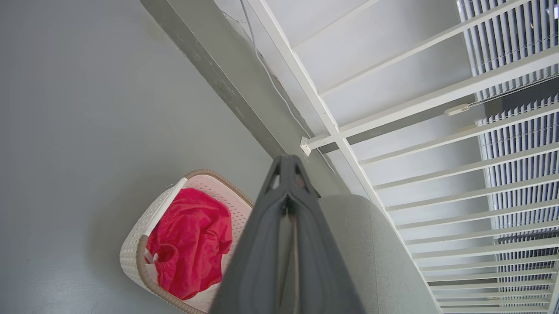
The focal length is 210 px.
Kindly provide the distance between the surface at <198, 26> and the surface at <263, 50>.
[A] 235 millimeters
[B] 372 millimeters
B
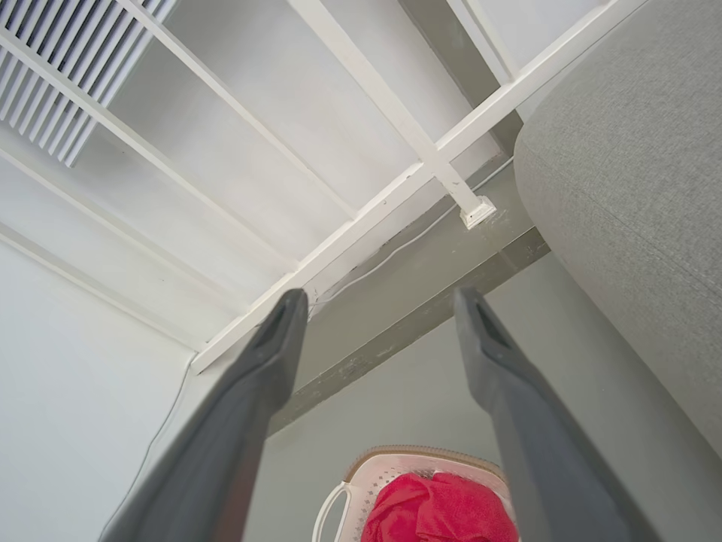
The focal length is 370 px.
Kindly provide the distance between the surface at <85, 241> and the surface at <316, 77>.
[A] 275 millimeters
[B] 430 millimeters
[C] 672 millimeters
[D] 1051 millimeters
C
